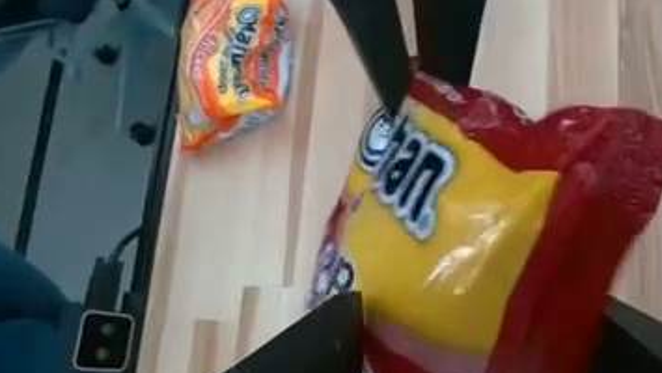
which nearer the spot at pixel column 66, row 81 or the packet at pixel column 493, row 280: the packet at pixel column 493, row 280
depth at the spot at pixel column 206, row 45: 48cm
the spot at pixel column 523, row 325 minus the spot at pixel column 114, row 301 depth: -40cm
